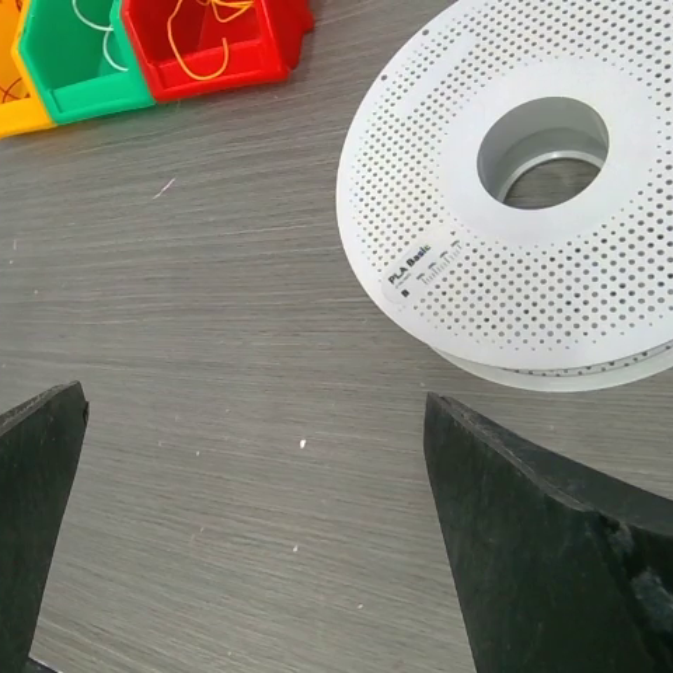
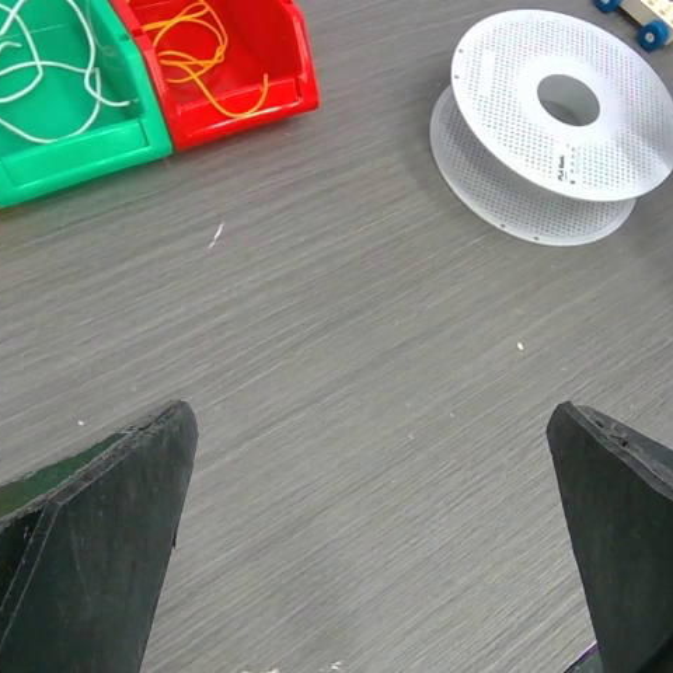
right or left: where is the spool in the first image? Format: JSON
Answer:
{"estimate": "right"}
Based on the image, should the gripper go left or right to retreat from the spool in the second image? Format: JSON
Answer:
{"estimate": "left"}
